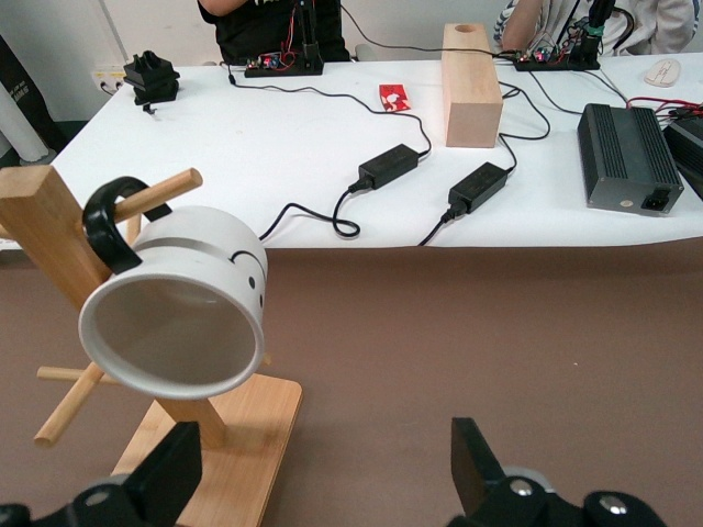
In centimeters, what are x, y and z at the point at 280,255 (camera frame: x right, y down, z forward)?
(-11.1, -2.0, 63.4)

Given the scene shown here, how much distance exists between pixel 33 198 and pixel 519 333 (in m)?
0.498

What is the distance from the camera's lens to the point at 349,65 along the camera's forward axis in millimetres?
1089

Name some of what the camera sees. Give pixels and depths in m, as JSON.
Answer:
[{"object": "white bench", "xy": [330, 142], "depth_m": 0.852}, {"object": "post", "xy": [45, 236], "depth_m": 0.215}, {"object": "cup", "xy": [177, 317], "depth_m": 0.277}, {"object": "wooden block", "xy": [472, 73], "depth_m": 0.839}]

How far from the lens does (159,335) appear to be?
26.9 centimetres

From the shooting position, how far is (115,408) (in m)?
0.481

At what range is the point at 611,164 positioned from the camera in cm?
67.8

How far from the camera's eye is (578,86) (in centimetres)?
98.2

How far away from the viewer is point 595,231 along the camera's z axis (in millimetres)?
661

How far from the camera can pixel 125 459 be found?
431 millimetres

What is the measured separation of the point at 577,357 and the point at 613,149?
401mm

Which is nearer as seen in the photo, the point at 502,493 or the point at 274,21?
the point at 502,493

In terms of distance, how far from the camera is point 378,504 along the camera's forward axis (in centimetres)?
40.3

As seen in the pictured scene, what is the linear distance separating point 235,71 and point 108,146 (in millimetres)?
392

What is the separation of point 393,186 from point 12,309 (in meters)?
0.601

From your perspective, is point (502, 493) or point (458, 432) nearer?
point (502, 493)

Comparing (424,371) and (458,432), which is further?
(424,371)

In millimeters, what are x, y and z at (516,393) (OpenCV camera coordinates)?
(181, 140, 474)
